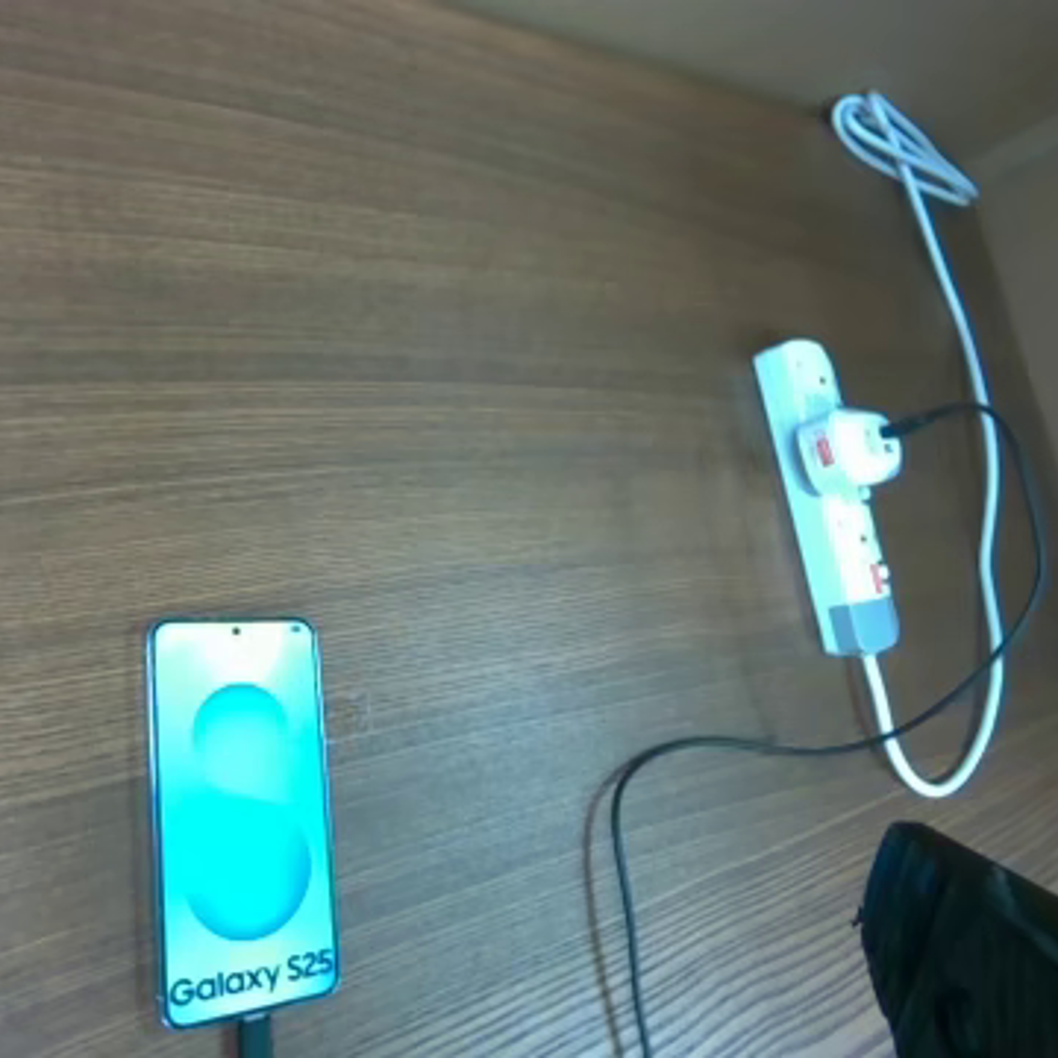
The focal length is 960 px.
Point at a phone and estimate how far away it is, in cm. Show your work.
Position in the image: (236, 715)
Endpoints: (154, 825), (327, 816)
Apparent span = √((327 - 154)² + (825 - 816)²) = 173 px
Actual span ≈ 6.7 cm
Depth = focal length · actual span / apparent span = 960 · 6.7 / 173 = 37.2 cm
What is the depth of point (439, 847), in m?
0.41
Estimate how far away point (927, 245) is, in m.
0.81
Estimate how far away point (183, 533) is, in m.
0.38
